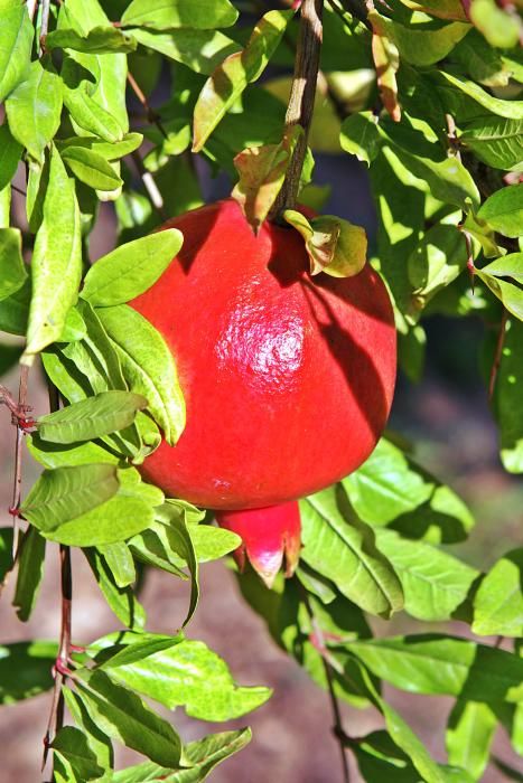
The green leaf at [54, 261] — how wide is it in reality?
(A) 1.0 inches
(B) 0.5 inches
B

how long the green leaf at [54, 261] in real life
(A) 2.3 inches
(B) 1.1 inches
A

If you measured the yellowing leaf at [236, 75] with a tape, what would you get along its longest side?
(A) 0.9 inches
(B) 1.9 inches
B

